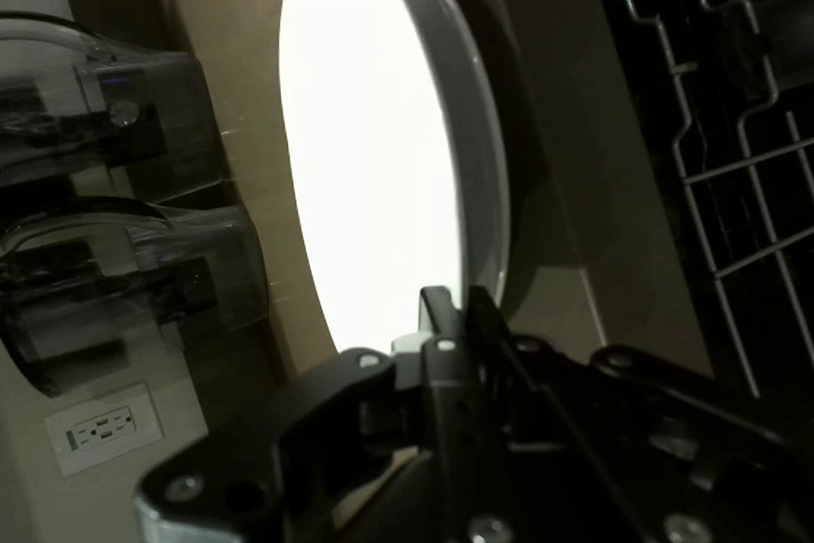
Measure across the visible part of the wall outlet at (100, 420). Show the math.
Real span ~ 7.7 cm
Edges: (92, 400), (114, 456)
Span in the image = sqrt((114 - 92)**2 + (456 - 400)**2) = 60 px
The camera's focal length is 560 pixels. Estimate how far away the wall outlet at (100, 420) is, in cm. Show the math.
Distance = focal length * real span / span in the image = 560 * 7.7 / 60 = 71.9 cm
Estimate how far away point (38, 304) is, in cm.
52.1
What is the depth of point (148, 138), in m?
0.61
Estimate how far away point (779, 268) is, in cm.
33.9
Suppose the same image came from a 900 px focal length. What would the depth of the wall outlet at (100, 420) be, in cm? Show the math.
Distance = focal length * real span / span in the image = 900 * 7.7 / 60 = 115.5 cm
